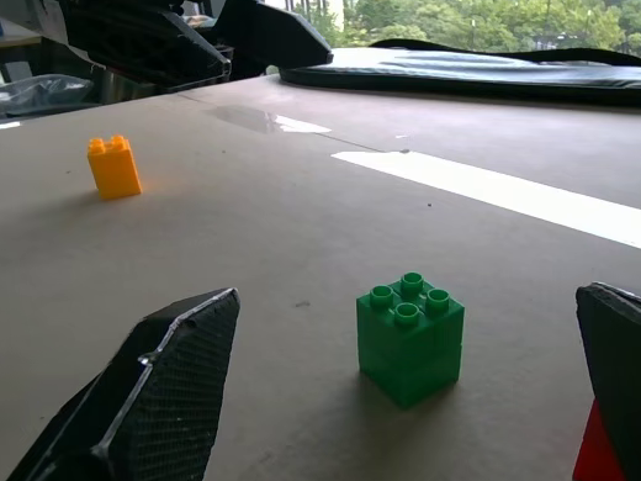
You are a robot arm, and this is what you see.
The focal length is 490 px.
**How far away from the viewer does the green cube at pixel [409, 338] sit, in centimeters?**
18.0 centimeters

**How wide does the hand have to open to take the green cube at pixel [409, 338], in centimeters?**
4.2 centimeters

